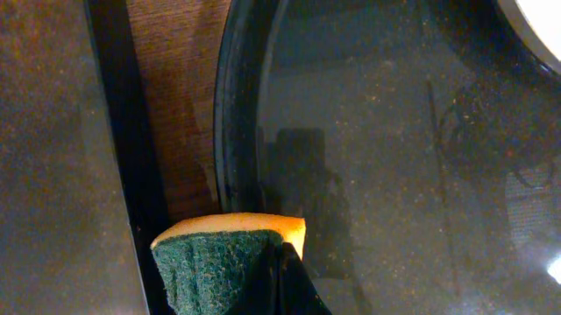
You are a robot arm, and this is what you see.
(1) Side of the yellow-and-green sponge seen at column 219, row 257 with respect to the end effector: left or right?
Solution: left
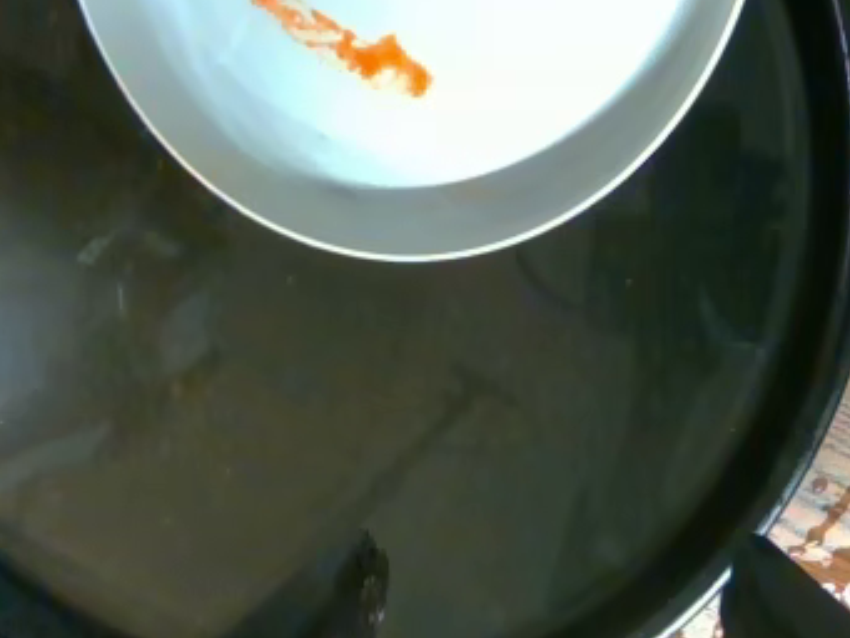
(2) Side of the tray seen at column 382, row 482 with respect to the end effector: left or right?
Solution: left
